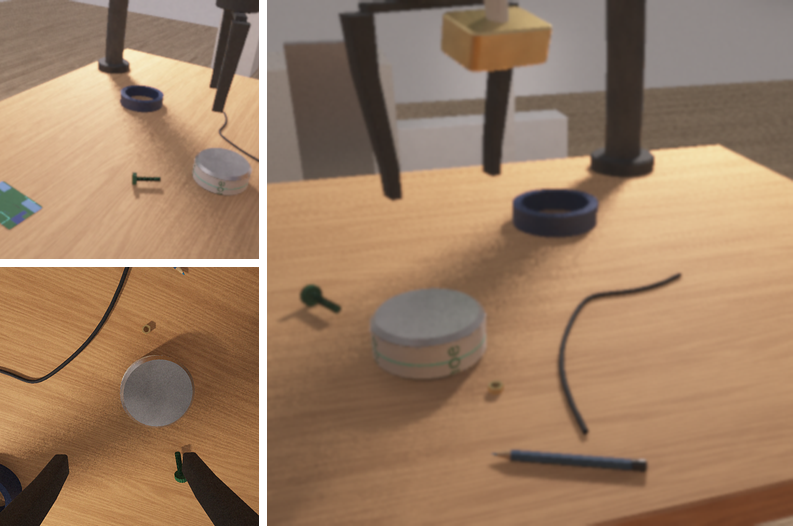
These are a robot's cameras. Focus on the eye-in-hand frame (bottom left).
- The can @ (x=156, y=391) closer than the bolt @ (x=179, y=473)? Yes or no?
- Yes.
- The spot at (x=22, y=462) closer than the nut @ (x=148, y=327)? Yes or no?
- No.
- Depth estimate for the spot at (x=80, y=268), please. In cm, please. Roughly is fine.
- Roughly 19 centimeters from the viewpoint.
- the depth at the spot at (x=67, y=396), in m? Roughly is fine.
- It's 0.22 meters away.
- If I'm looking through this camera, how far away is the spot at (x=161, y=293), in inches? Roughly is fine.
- It's roughly 8 inches from the lens.
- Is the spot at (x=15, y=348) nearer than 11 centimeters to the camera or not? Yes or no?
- No.
